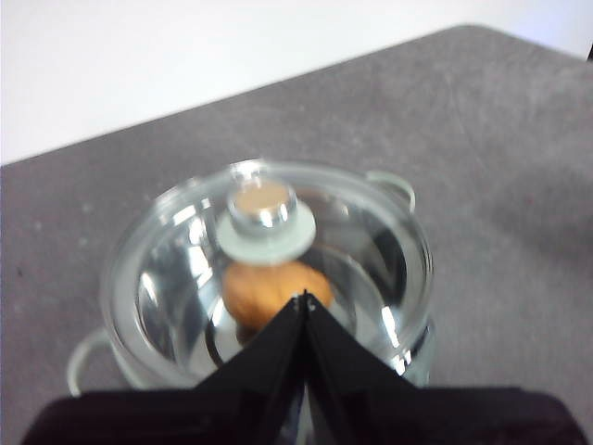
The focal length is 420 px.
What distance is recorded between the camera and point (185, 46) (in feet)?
2.370

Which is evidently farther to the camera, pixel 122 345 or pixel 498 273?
pixel 498 273

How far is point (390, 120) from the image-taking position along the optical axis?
2.346 feet

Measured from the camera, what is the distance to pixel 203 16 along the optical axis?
70.7 cm

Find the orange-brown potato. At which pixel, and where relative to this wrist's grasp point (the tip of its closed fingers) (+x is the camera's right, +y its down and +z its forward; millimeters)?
[276,290], offset (-22, 29, 213)

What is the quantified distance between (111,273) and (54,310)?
0.684 ft

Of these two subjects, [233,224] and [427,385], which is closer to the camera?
[233,224]

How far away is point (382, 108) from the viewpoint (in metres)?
0.744

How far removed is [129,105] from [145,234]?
471 mm

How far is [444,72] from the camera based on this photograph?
2.737ft

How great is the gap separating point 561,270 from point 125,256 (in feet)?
1.447

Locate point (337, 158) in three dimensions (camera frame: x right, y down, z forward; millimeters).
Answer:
(52, -98, 641)

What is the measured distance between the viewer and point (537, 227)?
0.510 metres

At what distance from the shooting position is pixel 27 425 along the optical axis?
1.223 ft

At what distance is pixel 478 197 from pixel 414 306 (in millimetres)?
325

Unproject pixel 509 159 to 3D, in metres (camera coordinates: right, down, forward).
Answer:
(0.298, -0.092, 0.613)

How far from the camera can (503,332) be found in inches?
16.14

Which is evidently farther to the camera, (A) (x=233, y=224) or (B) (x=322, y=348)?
(A) (x=233, y=224)
